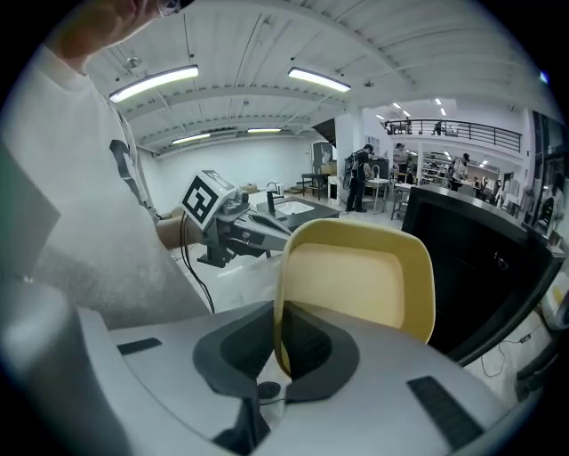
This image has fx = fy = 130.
what depth is the spot at <311, 121> at
Report lengths in centimetres. Say it as you would aloud.

three hundred sixty-three centimetres

The spot at <203, 259> to the spot at <311, 121>, how far in centimetres? Say it as you would aloud.

five hundred fourteen centimetres

I need to know which of the spot at <197, 219> and the spot at <203, 259> is farther from the camera.

the spot at <203, 259>

Which lies at a shorter distance from the camera: the spot at <266, 271> or the spot at <297, 147>?

the spot at <266, 271>

How far off is the spot at <345, 153> from whoever took this picture in centimetres? Say it as you would aloud.

three hundred thirty-one centimetres

Range to the spot at <315, 117> in centimetres? Say it as you would aloud.

three hundred forty-two centimetres

